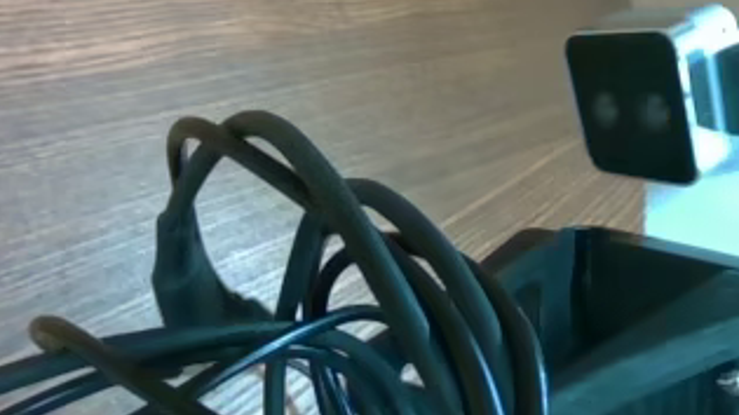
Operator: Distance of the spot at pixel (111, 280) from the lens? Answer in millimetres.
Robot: 292 millimetres.
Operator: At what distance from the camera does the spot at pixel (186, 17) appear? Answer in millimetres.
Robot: 355 millimetres.
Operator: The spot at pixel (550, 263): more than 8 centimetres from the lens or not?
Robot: Yes.
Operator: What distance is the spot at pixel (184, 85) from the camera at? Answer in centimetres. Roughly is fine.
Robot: 34 centimetres.
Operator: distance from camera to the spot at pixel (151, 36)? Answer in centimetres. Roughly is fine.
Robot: 34 centimetres.
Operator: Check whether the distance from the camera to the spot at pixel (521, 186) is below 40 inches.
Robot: Yes.
